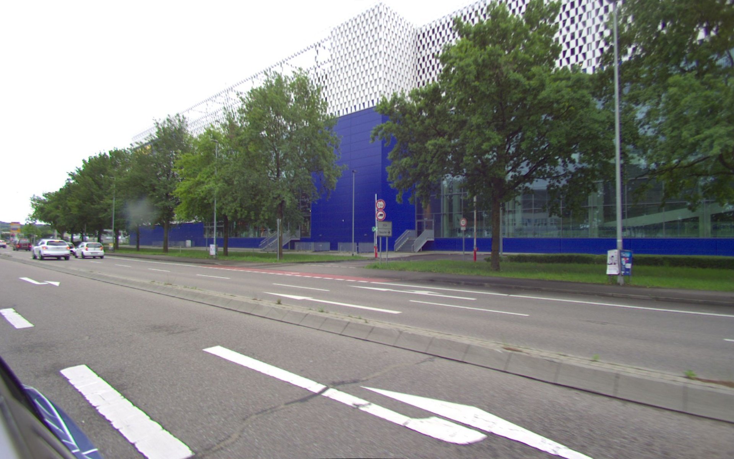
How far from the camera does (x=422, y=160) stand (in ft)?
61.9

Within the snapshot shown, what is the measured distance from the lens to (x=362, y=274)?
780 inches

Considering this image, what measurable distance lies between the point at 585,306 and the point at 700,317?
2151 mm

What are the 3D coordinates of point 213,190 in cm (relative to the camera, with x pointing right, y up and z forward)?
(-1200, 295, 3099)

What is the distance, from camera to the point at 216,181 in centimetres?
3271

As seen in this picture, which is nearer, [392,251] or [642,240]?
[642,240]

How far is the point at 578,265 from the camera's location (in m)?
22.8

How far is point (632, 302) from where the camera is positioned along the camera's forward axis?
33.9 ft

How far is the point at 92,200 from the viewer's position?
6056 centimetres

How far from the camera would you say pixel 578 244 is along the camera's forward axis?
3669 centimetres

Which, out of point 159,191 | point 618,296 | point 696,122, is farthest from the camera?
point 159,191

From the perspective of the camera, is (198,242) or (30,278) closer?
(30,278)

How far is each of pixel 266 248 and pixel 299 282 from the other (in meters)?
39.2

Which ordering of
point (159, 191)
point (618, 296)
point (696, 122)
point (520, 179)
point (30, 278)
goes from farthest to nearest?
point (159, 191) → point (520, 179) → point (30, 278) → point (696, 122) → point (618, 296)

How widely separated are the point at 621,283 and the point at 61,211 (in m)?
82.5

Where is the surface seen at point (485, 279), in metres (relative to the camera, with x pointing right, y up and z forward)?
(5.08, -2.04, 15.60)

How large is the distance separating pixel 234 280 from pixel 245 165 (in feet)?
58.3

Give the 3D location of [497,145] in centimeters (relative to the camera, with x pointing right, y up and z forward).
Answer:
(551, 326, 1545)

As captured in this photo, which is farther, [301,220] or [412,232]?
[412,232]

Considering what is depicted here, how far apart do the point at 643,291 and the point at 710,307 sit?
1.93 meters

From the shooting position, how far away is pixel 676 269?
19519 millimetres

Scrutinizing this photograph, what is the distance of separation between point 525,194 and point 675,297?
14016mm

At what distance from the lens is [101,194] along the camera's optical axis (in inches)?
2281
